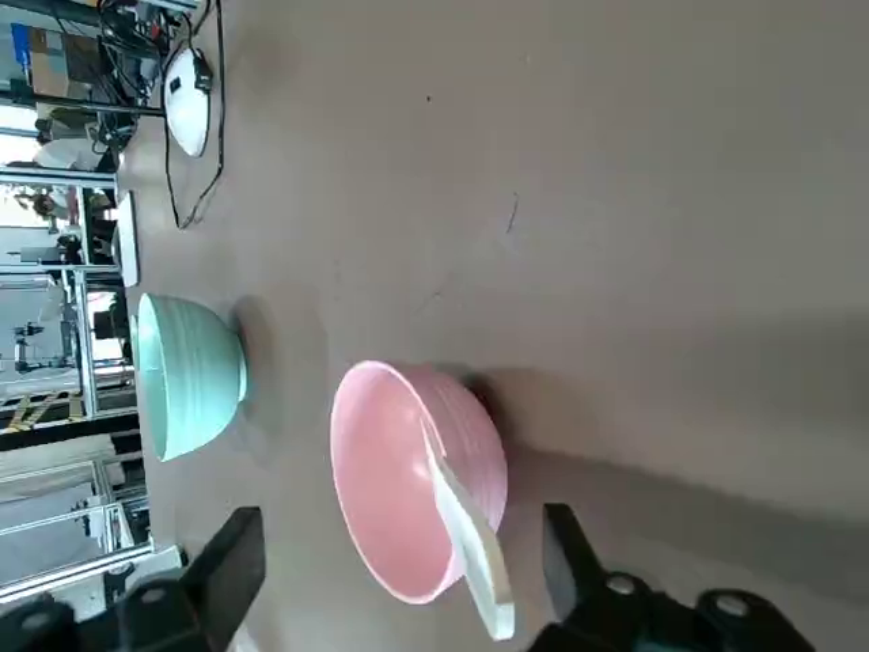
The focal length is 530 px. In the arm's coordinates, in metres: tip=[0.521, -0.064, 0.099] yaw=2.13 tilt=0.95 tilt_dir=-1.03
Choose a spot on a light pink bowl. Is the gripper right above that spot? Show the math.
Light pink bowl: pixel (397, 529)
Where the gripper would land: (469, 492)
Error right in the picture: about -0.116 m
Error up in the picture: about -0.072 m
Picture right, in the arm's axes = (cos(yaw), sin(yaw)) = (cos(2.13), sin(2.13)) = (-0.531, 0.848)
Picture up, in the arm's axes = (-sin(yaw), cos(yaw)) = (-0.848, -0.531)
Move = error right * picture right + error up * picture up = -0.116 * (-0.531, 0.848) + (-0.072) * (-0.848, -0.531) = (0.123, -0.060) m
New position = tip + move = (0.521, -0.064) + (0.123, -0.060) = (0.644, -0.124) m
Distance to move = sqrt(0.123^2 + (-0.060)^2) = 0.137 m
Lined up (within 0.02 m)? 0.137 >= 0.02, so no
